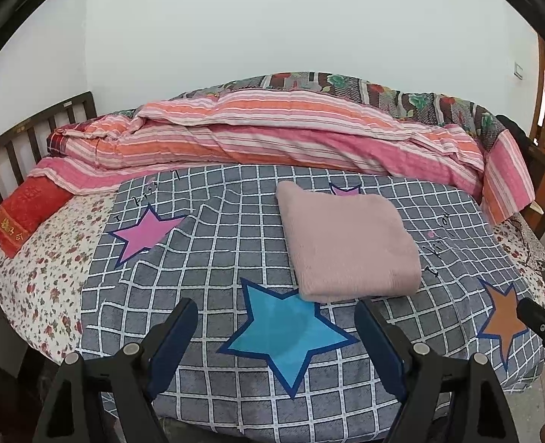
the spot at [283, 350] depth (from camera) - 25 centimeters
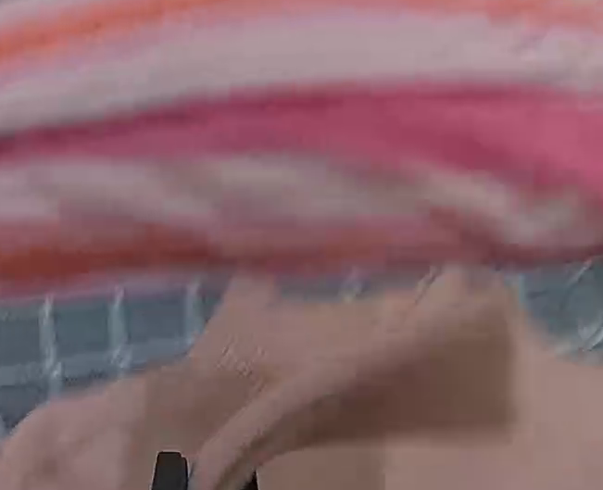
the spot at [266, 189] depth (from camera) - 31 centimeters
